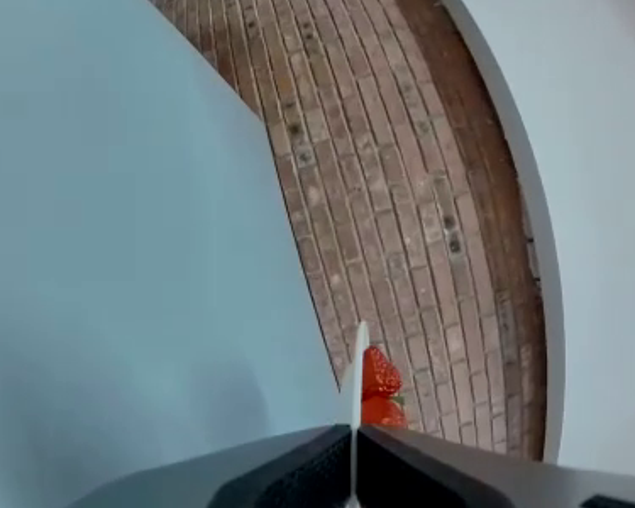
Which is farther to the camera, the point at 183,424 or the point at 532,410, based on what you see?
the point at 532,410

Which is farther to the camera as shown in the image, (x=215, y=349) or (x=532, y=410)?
(x=532, y=410)

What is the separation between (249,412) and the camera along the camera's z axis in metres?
0.295

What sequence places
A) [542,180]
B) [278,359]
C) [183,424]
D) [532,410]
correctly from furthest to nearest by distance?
[532,410], [542,180], [278,359], [183,424]

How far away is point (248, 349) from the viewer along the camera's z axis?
0.350 metres

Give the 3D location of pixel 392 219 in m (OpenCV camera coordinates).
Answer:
(0.203, -0.100, 0.695)

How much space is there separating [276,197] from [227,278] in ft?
1.267

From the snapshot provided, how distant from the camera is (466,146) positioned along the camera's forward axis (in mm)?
659

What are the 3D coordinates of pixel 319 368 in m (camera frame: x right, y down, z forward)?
(-0.001, 0.290, 0.609)

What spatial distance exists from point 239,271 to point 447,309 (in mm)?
567

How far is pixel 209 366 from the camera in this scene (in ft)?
0.867

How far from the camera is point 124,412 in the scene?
152mm

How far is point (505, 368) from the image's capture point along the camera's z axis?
0.608 m

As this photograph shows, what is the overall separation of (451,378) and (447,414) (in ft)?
0.429

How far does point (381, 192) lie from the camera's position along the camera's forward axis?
703 mm

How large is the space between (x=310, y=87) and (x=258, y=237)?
54.9 centimetres

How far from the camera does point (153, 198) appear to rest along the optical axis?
26.9 cm
